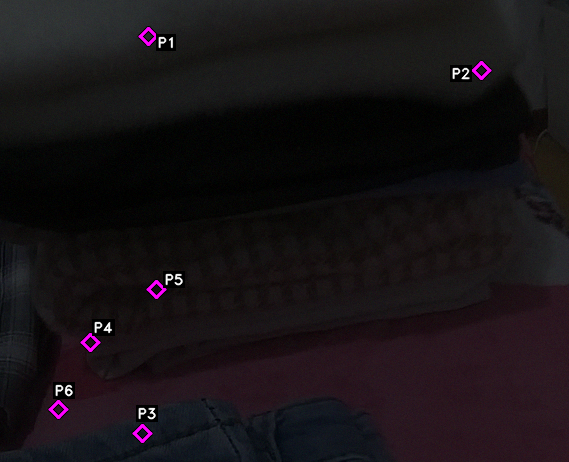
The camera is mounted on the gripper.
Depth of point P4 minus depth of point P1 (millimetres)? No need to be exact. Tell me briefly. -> My estimate is 102 mm.
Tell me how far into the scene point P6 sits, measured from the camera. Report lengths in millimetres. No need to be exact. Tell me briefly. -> 282 mm.
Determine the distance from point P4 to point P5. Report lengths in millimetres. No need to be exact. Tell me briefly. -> It's about 52 mm.
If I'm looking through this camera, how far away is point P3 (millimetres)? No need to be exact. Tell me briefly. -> It's about 154 mm away.
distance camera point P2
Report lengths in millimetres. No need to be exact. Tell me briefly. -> 193 mm.
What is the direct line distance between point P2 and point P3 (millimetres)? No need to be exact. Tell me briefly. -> The distance is about 164 mm.
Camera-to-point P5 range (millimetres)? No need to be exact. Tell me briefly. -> 264 mm, roughly.
